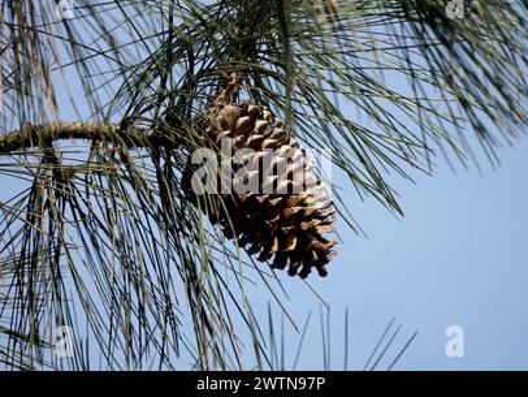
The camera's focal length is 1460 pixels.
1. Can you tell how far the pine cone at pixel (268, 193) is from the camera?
About 1023 mm
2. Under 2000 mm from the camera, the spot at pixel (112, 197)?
Yes
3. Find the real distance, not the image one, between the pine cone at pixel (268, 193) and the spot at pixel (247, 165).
About 24 mm
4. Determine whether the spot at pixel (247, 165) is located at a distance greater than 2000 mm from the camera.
No
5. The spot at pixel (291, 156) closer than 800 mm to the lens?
No
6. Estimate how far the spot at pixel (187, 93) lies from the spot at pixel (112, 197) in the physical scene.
About 94 mm
